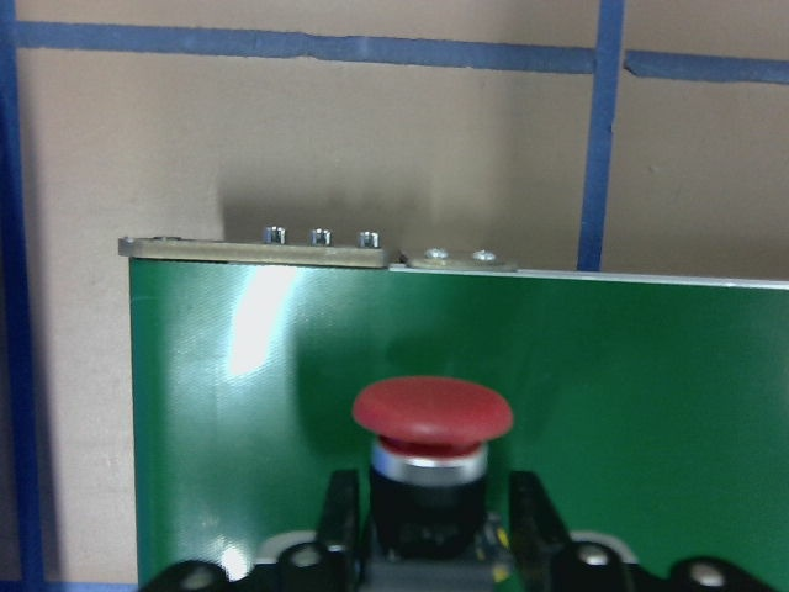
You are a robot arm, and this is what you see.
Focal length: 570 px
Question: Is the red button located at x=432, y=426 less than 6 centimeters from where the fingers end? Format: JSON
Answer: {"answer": true}

